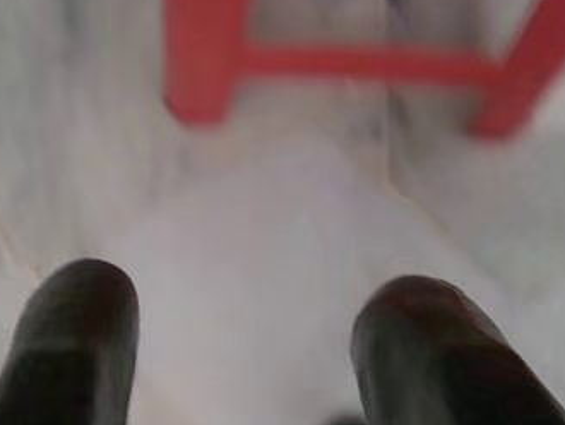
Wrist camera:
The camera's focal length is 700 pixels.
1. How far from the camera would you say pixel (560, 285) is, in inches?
26.4 inches
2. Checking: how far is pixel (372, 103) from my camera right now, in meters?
0.694 meters
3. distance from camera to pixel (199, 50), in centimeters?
54.7 centimeters
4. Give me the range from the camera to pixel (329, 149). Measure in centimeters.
68.2 centimeters
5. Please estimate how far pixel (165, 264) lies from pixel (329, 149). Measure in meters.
0.192 meters
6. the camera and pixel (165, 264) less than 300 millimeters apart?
no
